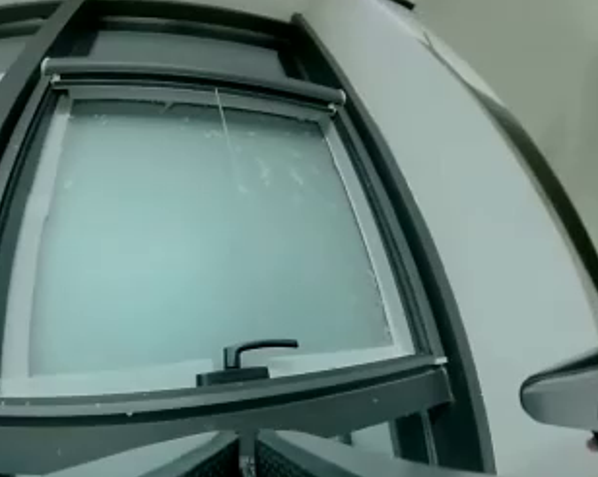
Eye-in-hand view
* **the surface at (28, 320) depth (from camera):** 34 cm.
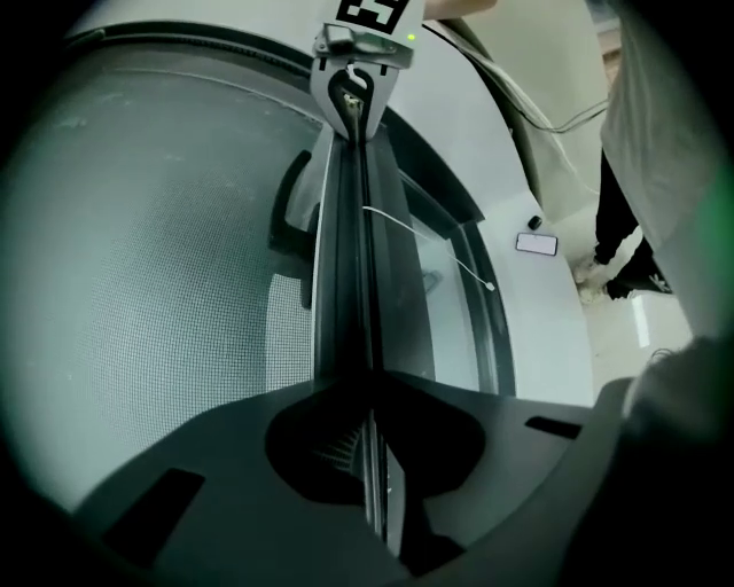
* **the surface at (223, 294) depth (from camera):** 13 cm.
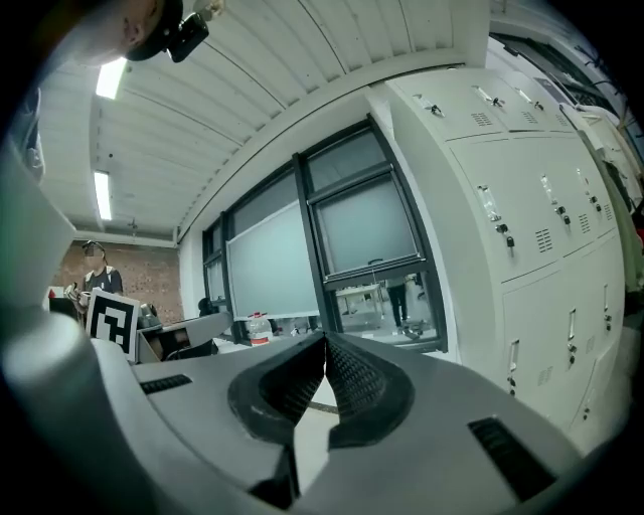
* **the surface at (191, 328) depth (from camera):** 14 cm.
